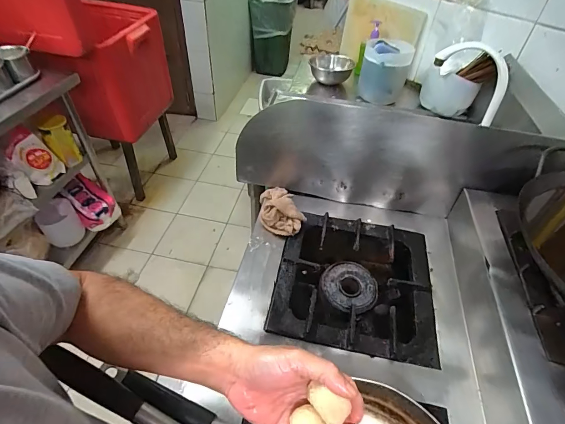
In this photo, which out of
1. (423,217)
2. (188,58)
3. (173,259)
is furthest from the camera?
(188,58)

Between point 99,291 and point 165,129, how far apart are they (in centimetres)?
184.7

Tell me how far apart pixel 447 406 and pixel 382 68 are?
946 mm

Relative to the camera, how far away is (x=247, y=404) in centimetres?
30.2

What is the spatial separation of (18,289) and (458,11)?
1309mm

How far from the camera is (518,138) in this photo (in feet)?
2.157

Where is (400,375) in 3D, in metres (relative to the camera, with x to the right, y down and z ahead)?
(0.199, 0.276, 0.553)

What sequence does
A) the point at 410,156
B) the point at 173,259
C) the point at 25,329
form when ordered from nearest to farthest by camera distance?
the point at 25,329
the point at 410,156
the point at 173,259

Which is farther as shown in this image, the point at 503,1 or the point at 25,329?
the point at 503,1

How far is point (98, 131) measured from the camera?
1.659m

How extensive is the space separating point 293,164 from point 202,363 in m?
0.552

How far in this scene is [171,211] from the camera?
6.587 feet

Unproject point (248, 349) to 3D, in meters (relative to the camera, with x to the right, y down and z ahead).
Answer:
(-0.033, 0.132, 0.314)

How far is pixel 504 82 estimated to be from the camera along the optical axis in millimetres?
832

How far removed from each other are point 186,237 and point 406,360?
59.85 inches

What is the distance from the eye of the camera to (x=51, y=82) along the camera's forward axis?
1246mm

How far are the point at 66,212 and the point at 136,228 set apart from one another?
41.5 centimetres

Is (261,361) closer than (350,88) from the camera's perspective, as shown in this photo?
Yes

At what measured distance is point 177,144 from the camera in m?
2.543

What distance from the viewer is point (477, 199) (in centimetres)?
72.1

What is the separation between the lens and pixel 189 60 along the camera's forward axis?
8.182 ft

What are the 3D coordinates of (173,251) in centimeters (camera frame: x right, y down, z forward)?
(-59.7, 21.6, 179.4)

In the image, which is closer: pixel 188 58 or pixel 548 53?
pixel 548 53
